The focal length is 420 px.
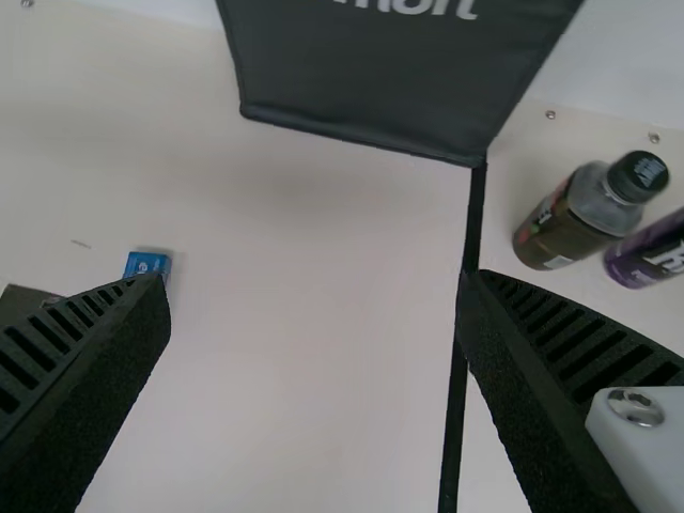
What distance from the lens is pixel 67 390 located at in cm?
7.0

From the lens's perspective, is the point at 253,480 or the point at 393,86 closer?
the point at 253,480

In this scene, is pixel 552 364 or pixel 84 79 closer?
pixel 552 364

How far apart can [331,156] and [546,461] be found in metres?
0.460

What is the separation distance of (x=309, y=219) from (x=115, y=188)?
0.218 m

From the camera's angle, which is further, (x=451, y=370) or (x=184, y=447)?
(x=451, y=370)

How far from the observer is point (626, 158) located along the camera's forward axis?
0.328m

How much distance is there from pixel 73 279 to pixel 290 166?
0.848ft

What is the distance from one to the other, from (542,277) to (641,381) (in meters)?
0.434

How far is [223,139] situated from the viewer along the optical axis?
1.624 feet

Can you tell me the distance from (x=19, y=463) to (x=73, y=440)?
10 millimetres

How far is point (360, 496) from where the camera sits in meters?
0.380

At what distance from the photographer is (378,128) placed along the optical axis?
0.487 metres

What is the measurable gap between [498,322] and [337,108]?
42.0 cm

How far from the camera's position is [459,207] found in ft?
1.604

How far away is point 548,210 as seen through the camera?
399mm

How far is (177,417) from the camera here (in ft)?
1.280

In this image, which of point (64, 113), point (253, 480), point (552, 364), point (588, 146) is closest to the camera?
point (552, 364)

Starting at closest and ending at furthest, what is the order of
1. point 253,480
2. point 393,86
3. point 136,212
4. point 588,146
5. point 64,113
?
point 253,480 → point 393,86 → point 136,212 → point 64,113 → point 588,146

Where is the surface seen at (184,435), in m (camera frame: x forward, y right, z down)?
(0.386, -0.147, 0.166)

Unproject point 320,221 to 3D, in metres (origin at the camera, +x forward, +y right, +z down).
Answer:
(0.469, -0.025, -0.038)

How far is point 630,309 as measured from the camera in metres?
0.464

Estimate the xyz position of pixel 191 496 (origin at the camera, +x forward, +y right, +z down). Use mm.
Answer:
(369, -134, 214)
